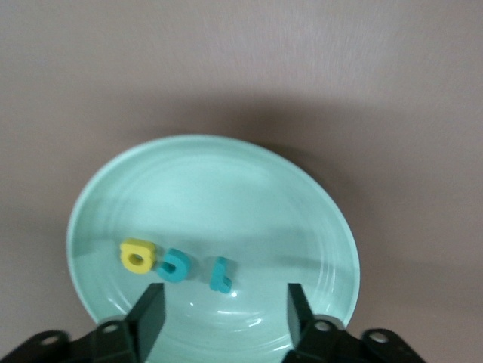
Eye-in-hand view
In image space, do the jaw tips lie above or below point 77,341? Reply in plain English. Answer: In the picture, the jaw tips are above point 77,341.
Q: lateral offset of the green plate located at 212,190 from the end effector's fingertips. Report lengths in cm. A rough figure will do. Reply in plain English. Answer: For the fingers to line up with the green plate located at 212,190, the hand should shift 1 cm left.
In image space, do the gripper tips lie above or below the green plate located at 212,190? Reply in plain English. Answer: The gripper tips appear below the green plate located at 212,190 in the frame.
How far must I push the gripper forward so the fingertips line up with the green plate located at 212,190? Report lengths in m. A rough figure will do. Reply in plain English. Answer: The green plate located at 212,190 lies ahead of the gripper tips, along the gripper axis, by 0.04 m.
